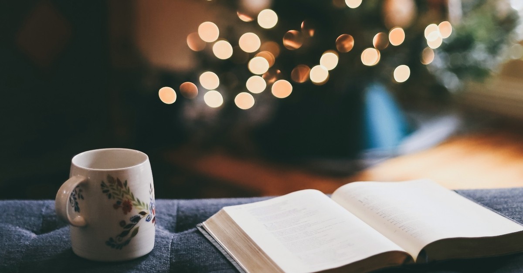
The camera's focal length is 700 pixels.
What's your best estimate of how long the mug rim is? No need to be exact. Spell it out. Eight centimetres.
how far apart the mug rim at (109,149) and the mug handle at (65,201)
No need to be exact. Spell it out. Ten centimetres.
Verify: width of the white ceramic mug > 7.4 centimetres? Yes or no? Yes.
